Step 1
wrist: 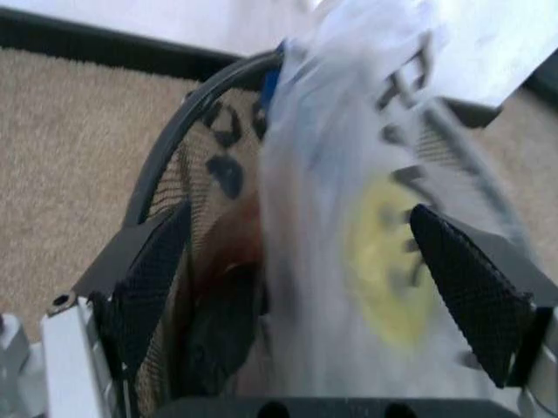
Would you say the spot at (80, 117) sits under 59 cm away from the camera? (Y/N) Y
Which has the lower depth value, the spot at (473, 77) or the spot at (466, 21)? spot at (466, 21)
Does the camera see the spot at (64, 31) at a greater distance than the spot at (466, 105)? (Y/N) N
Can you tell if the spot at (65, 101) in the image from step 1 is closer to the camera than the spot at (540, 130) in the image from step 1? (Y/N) Y
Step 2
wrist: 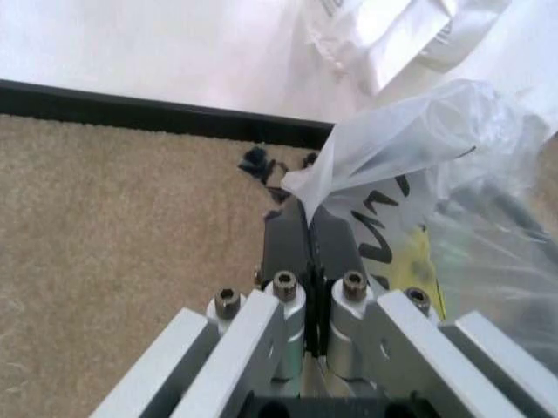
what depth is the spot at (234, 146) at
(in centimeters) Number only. 50.4
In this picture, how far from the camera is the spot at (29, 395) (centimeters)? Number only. 29.6
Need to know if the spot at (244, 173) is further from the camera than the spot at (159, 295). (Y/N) Y
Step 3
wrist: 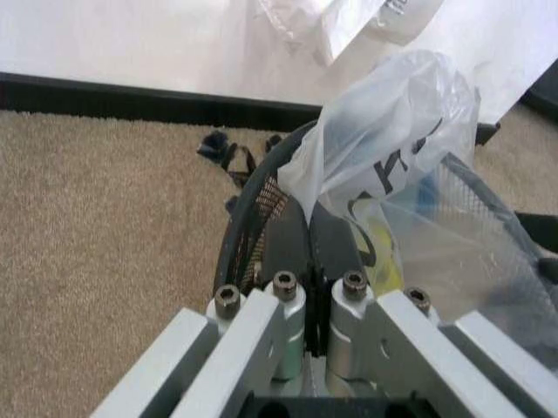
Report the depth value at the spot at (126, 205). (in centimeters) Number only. 39.8
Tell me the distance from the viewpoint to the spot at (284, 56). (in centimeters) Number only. 43.9
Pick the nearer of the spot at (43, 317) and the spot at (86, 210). spot at (43, 317)
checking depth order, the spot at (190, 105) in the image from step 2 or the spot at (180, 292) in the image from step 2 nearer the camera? spot at (180, 292) in the image from step 2
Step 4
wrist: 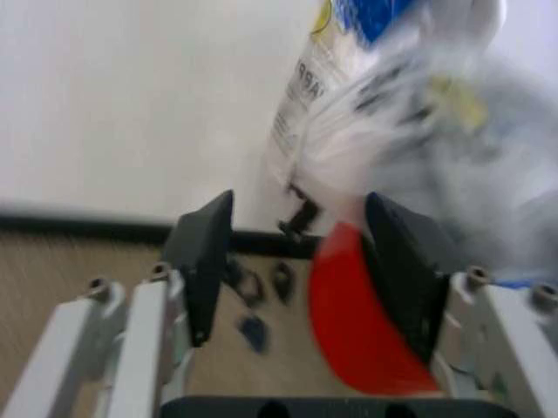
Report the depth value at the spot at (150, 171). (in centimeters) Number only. 47.1
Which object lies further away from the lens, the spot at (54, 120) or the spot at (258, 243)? spot at (258, 243)
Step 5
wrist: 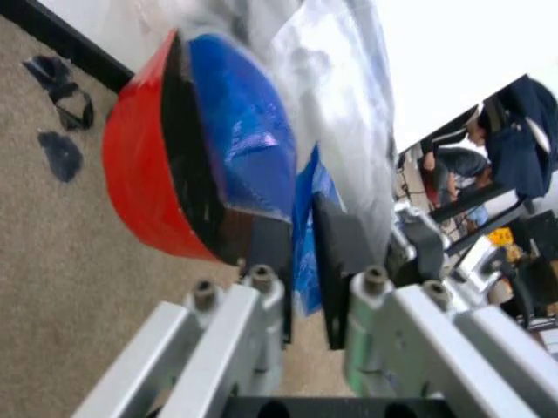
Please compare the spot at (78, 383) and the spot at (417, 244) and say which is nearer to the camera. spot at (417, 244)
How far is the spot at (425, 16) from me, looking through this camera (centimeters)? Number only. 47.5
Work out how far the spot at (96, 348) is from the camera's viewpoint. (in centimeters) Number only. 38.6
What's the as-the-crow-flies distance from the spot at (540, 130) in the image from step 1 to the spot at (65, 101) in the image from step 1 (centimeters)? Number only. 107.8
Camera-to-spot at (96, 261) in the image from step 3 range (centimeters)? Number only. 35.8
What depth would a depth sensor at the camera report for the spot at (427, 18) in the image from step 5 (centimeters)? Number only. 47.7
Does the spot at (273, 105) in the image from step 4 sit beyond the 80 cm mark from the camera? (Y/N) N
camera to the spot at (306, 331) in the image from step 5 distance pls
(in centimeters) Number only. 73.2
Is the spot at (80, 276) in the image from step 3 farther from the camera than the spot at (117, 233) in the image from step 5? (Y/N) N
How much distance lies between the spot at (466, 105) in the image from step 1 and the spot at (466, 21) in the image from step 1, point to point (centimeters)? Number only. 19.5
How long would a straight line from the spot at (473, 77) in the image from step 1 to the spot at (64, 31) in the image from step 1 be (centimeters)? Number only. 71.4
